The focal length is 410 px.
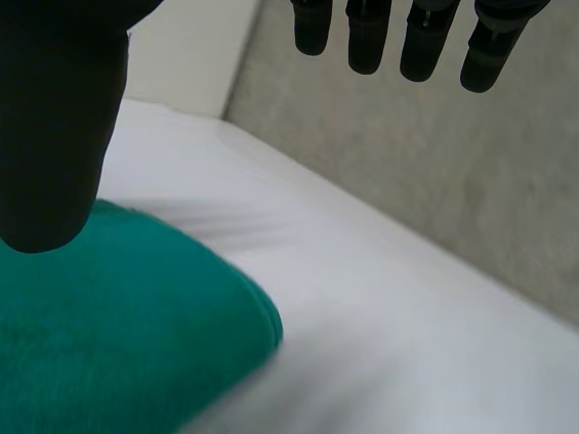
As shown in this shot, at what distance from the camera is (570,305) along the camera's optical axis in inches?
22.51

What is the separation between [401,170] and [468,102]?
15.5 centimetres

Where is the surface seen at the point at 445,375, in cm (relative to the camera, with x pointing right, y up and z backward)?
(12.9, -13.2, -33.3)

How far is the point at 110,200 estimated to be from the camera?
40.0 cm

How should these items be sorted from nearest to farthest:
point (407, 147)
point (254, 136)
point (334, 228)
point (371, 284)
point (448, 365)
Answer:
point (448, 365), point (371, 284), point (334, 228), point (407, 147), point (254, 136)

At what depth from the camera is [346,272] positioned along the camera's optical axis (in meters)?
0.44

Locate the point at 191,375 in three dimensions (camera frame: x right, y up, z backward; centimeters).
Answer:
(-5.6, -9.1, -23.1)

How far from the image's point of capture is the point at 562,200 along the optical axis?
22.47 inches

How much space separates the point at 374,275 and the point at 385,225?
22.7 cm

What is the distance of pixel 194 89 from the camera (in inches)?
34.64

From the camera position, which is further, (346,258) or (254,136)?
(254,136)

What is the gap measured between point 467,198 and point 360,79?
0.30m

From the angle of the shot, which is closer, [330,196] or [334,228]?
[334,228]

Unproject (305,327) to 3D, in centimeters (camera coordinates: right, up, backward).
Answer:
(1.3, -8.8, -32.3)

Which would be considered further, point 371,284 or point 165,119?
point 165,119

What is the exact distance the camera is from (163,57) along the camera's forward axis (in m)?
0.79

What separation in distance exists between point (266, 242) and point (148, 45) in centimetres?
53.5

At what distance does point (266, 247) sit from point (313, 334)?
0.434 feet

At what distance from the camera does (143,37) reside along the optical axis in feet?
2.45

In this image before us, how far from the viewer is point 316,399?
0.26 metres

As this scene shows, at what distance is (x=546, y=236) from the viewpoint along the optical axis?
1.919ft

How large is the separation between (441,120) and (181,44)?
0.53m

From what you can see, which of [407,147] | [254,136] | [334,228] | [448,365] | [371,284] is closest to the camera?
[448,365]
